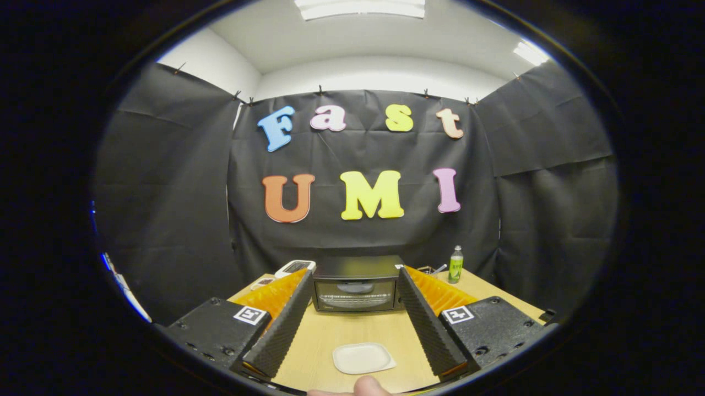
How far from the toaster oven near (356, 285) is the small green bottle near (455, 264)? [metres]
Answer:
0.463 metres
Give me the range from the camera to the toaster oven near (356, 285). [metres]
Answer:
0.483 metres
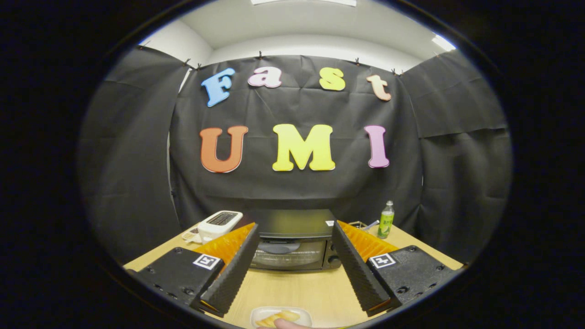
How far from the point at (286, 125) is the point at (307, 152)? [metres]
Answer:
0.222 metres
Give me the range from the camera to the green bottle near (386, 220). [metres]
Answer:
0.516 metres
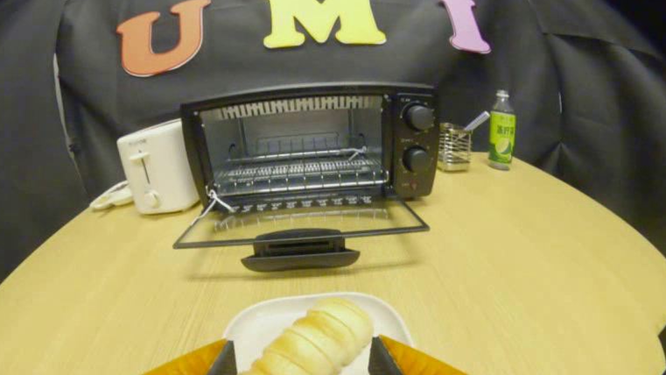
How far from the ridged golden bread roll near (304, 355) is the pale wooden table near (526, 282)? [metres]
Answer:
0.230 metres
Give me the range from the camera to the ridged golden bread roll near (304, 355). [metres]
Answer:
0.128 metres
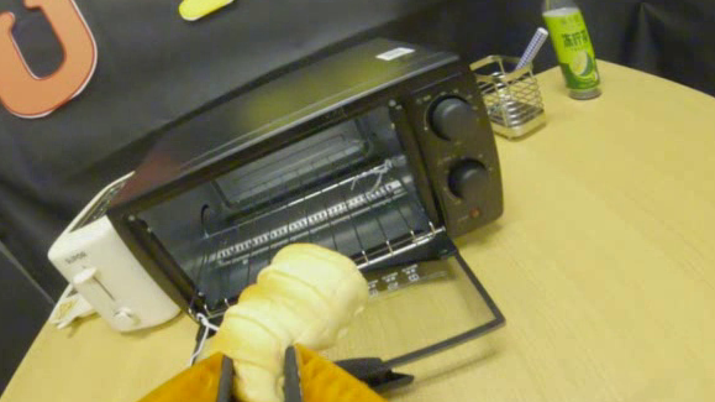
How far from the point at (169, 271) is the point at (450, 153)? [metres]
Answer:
0.270 metres
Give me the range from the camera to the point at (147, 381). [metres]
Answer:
0.331 metres
